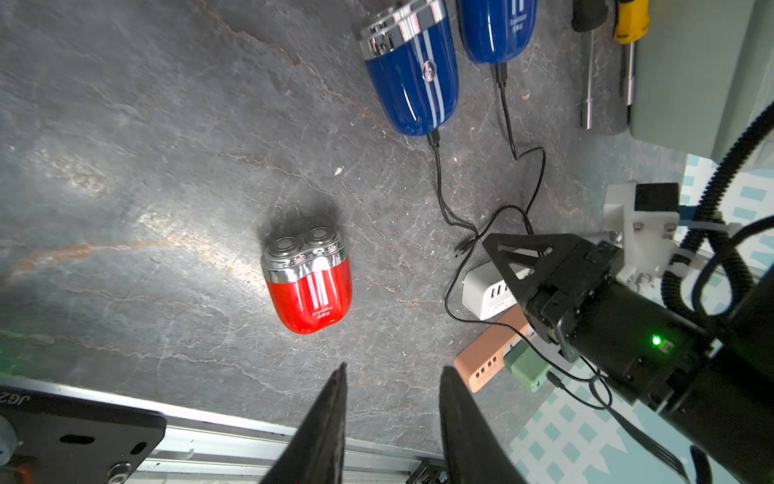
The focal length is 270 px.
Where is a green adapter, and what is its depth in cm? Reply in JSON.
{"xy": [527, 366], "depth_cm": 35.9}
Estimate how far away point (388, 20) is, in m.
0.14
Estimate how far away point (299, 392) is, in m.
0.25
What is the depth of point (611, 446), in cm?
63.2
